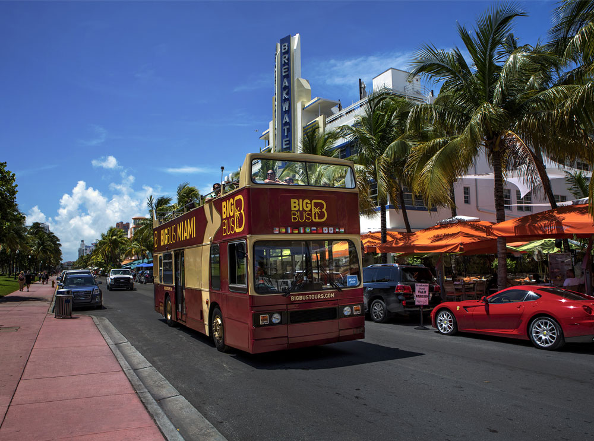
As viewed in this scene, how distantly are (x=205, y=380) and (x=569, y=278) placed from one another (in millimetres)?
11560

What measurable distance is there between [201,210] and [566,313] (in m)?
8.17

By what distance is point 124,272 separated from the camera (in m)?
39.4

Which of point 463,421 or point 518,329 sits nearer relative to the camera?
point 463,421

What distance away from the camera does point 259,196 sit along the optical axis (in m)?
8.06

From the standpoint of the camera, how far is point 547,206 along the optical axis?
2989 centimetres

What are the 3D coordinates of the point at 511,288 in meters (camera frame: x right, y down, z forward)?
(4.89, 1.56, 10.05)

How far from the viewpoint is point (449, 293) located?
16344 millimetres

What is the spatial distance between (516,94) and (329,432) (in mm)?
12229

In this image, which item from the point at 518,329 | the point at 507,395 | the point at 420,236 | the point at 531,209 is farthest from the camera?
the point at 531,209

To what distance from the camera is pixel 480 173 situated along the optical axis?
30.9 m

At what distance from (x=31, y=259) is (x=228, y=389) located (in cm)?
8526

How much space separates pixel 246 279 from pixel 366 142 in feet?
43.9

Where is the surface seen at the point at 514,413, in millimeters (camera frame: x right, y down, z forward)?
(2629, 2338, 5328)

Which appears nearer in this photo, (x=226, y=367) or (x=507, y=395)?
(x=507, y=395)

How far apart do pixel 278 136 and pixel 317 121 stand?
126 inches

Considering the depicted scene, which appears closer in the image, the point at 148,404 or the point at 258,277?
the point at 148,404

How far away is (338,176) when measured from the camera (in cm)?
895

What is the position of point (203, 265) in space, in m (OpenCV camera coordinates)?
(-2.16, 1.04, 10.18)

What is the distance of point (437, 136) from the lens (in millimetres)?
17938

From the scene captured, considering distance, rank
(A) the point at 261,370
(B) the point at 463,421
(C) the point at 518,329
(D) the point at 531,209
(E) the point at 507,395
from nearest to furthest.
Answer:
(B) the point at 463,421, (E) the point at 507,395, (A) the point at 261,370, (C) the point at 518,329, (D) the point at 531,209

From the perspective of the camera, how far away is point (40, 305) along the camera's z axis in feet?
70.3

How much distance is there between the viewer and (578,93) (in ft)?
35.4
